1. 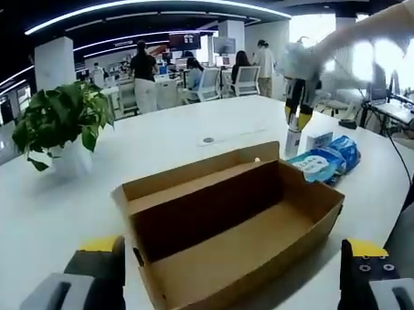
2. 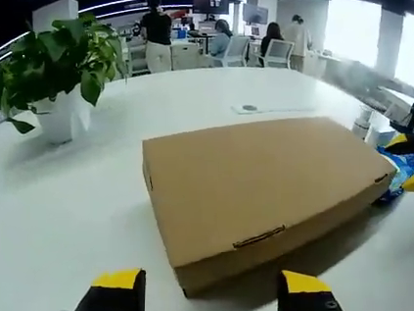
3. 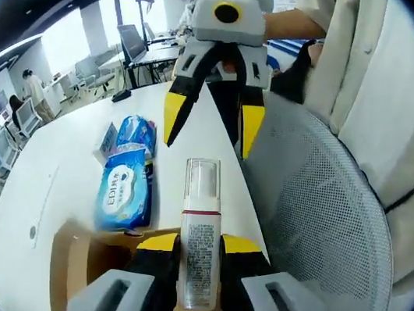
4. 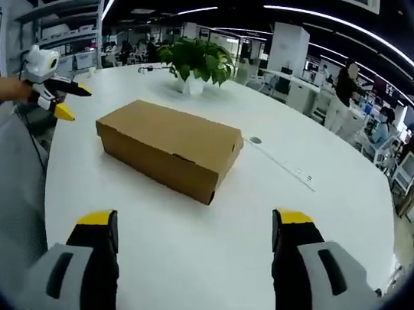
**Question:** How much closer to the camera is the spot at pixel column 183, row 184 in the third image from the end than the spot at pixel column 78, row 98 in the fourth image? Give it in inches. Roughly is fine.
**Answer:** 17 inches.

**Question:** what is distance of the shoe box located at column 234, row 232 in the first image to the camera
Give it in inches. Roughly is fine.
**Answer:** 12 inches.

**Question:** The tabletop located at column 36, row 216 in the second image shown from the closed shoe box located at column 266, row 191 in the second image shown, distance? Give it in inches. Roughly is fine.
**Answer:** 13 inches.

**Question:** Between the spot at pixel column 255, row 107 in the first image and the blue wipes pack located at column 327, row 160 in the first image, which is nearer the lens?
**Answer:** The blue wipes pack located at column 327, row 160 in the first image.

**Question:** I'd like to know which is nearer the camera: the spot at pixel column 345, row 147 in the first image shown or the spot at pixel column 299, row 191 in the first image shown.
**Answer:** The spot at pixel column 299, row 191 in the first image shown.

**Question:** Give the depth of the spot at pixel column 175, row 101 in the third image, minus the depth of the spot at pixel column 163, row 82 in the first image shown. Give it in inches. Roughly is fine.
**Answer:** -108 inches.

